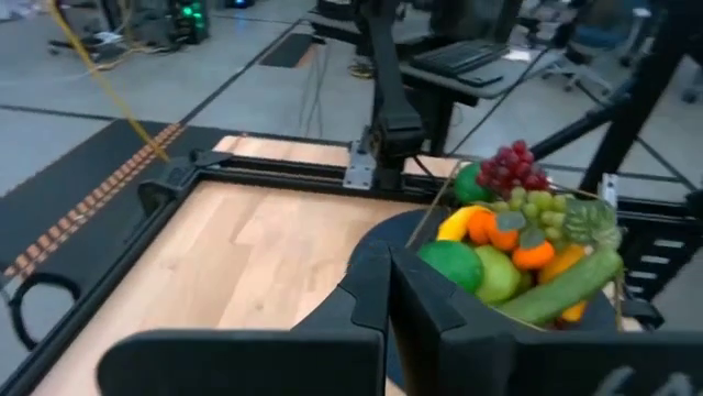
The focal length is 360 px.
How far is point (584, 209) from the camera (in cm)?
37.4
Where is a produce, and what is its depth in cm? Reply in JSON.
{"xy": [450, 256], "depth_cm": 37.5}
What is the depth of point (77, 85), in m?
3.177
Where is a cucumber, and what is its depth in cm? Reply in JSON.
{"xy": [540, 304], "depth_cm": 35.9}
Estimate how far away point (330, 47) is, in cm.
426.6
